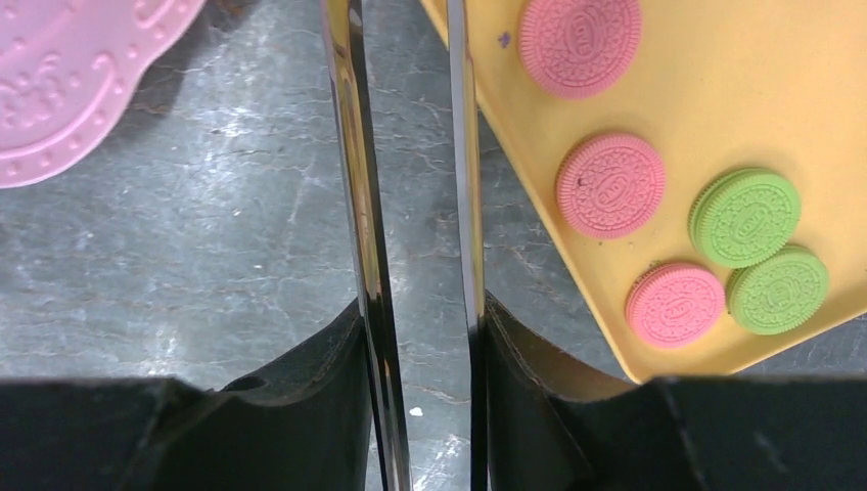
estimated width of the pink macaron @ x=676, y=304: 4.3 centimeters.
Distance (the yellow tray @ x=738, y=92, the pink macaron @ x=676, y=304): 9.4 centimeters.
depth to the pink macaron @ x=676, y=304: 20.5 centimeters.
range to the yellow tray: 17.4 centimeters.
